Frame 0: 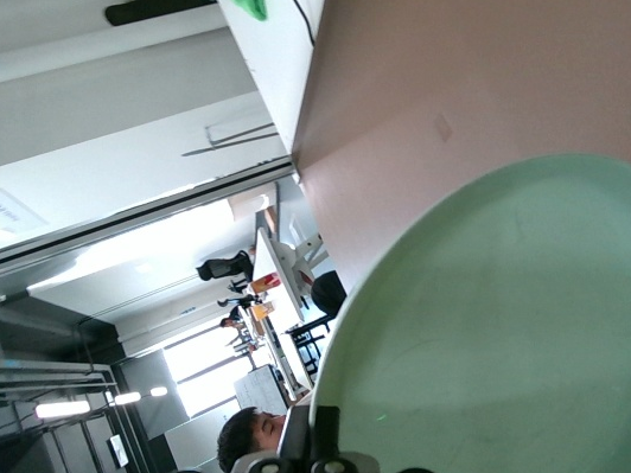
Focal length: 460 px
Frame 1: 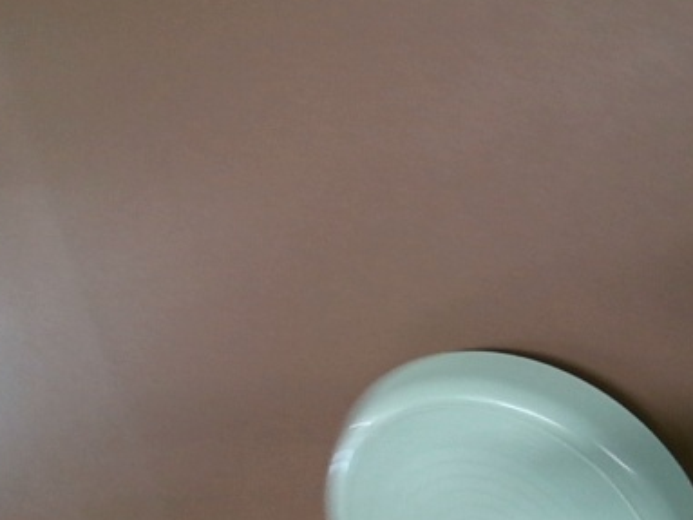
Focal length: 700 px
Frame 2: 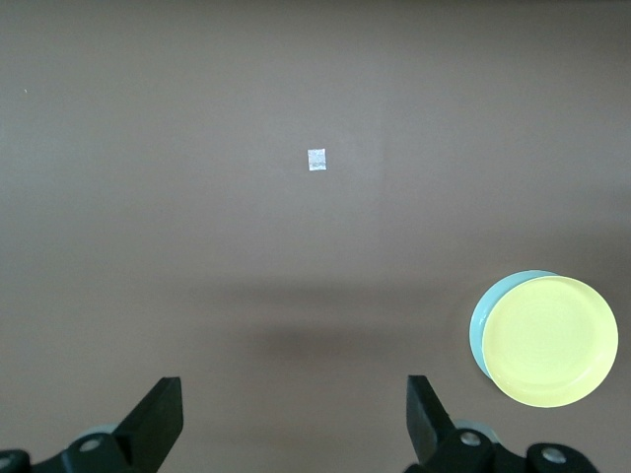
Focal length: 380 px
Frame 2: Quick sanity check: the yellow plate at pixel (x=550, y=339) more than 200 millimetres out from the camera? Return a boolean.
True
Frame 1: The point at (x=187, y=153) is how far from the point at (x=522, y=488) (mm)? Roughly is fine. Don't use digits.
Two hundred thirty-six millimetres.
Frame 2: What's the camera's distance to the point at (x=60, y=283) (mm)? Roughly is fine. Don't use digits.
Five hundred sixty-one millimetres.
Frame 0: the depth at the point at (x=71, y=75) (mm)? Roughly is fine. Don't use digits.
Two thousand three hundred sixty-eight millimetres.
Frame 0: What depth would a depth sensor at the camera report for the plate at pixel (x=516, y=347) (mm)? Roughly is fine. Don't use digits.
One hundred seventy-nine millimetres.
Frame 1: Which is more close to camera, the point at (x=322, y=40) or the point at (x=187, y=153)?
The point at (x=322, y=40).
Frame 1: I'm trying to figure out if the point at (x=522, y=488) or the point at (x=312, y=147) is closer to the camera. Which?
The point at (x=522, y=488).
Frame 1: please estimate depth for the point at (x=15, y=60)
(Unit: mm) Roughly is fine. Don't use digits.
Four hundred thirty-eight millimetres.
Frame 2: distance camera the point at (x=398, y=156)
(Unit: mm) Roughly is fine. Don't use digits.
Five hundred thirty-seven millimetres.
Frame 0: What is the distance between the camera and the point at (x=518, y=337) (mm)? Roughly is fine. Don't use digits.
One hundred seventy-eight millimetres.
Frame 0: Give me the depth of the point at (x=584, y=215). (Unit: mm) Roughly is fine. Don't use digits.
One hundred sixty-five millimetres.
